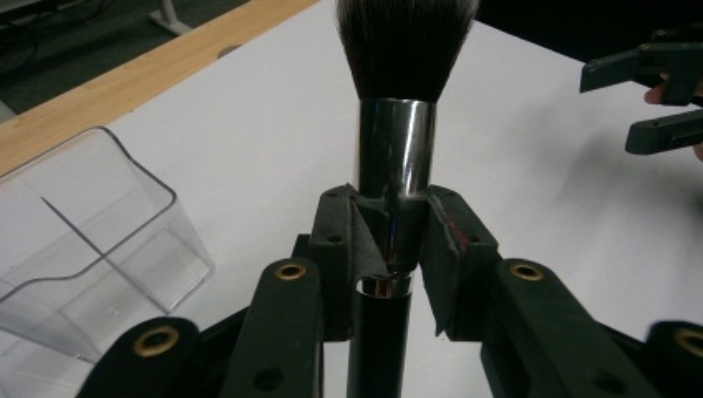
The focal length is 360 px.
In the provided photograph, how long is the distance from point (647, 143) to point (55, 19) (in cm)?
219.9

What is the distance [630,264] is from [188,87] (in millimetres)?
433

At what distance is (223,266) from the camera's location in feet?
0.85

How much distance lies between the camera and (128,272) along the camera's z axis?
182 millimetres

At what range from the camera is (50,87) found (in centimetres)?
135.0

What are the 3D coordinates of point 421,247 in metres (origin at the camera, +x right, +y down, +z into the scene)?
(0.017, 0.012, 0.089)

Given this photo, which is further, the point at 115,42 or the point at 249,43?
the point at 115,42

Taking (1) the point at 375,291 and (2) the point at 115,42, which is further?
(2) the point at 115,42

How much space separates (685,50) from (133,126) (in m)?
0.45

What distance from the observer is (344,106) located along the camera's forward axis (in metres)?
0.37

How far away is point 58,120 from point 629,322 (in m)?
0.53

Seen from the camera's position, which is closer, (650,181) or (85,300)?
(85,300)

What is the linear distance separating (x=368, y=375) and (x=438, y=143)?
28.1 centimetres

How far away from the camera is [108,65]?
145.2cm

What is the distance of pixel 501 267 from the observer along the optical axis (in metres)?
0.06

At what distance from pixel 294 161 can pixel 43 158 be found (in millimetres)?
176

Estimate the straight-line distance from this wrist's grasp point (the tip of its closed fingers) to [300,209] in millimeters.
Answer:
185

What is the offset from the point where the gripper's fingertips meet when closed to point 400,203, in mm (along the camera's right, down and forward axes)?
(2, -7, -29)

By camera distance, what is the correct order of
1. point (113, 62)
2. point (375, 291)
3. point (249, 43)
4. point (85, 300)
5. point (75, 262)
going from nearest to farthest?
point (375, 291)
point (85, 300)
point (75, 262)
point (249, 43)
point (113, 62)

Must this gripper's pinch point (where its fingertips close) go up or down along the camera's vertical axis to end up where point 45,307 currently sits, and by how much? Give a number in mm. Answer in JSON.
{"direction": "down", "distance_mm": 39}

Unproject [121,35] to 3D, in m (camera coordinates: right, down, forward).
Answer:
(-1.015, -0.722, 1.573)

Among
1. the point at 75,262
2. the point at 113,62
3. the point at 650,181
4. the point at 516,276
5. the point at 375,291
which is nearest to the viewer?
the point at 516,276

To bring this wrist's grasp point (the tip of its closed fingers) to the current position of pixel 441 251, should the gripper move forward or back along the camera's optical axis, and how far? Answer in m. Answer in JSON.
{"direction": "back", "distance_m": 0.039}

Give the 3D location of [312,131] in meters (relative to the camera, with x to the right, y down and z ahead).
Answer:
(-0.038, -0.064, 0.343)

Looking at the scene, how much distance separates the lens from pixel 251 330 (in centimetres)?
5.1

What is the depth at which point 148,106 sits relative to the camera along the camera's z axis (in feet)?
1.15

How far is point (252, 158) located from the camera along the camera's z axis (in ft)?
1.05
